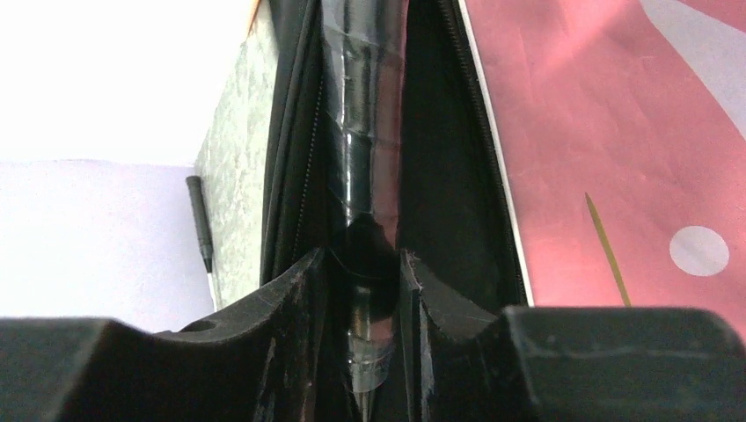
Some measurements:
How far do I shift left or right to line up with the pink cover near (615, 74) (centimeters)? Roughly is fine.
My estimate is 9 cm right.
you're the gripper. is the zipper near (454, 21) less than 5 cm from your fingertips? (Y/N)
N.
how far till the fingertips are even with the pink cover
[centimeters] Roughly is fine.
Close to 4 cm.
